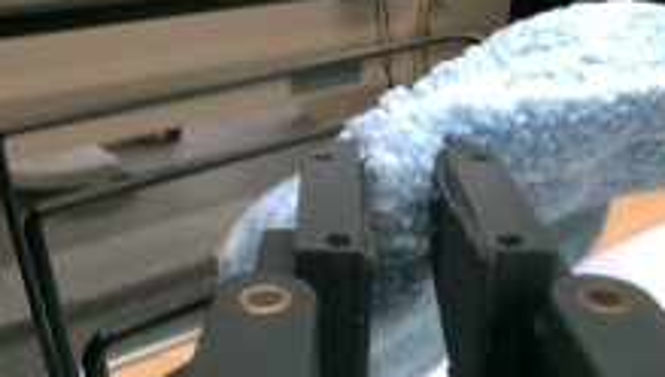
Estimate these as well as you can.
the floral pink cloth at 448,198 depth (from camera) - not in this picture
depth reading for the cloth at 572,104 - 11.9 cm
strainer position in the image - not in this picture
